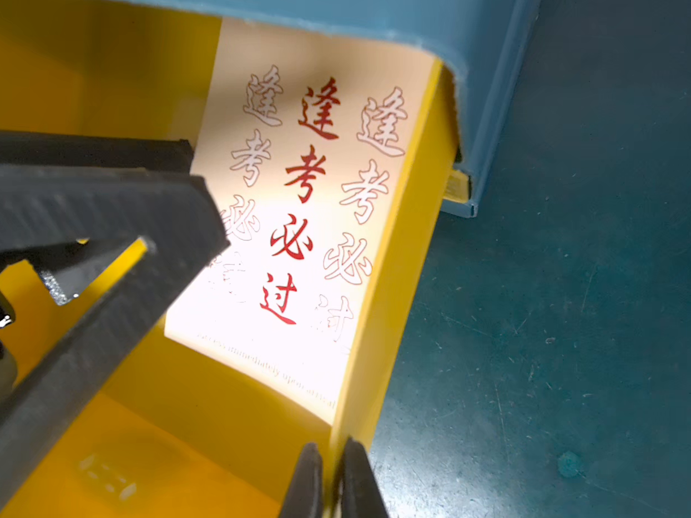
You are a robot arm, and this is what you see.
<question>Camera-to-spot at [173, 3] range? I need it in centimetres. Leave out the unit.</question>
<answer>7.2</answer>
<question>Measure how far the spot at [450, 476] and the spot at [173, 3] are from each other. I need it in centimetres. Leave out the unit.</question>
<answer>29.4</answer>
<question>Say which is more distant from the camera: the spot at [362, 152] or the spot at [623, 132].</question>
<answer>spot at [623, 132]</answer>
